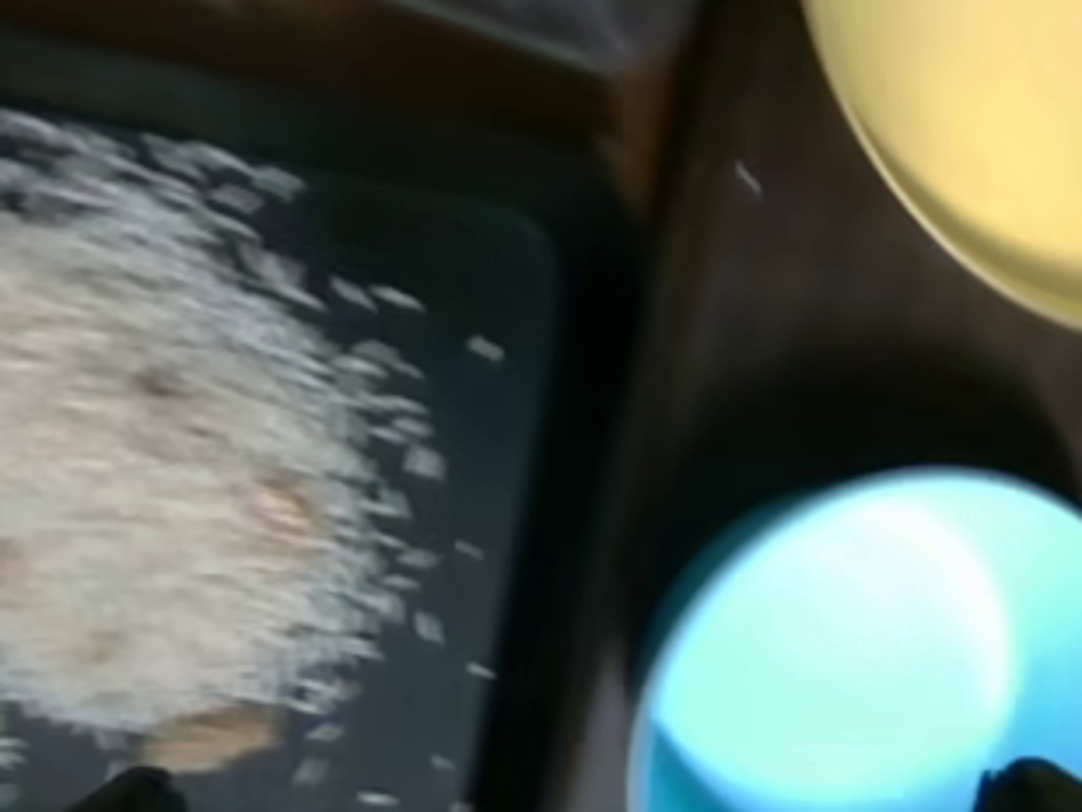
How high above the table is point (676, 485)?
Its height is 0.0 centimeters.
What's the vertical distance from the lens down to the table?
It's 24.8 centimeters up.
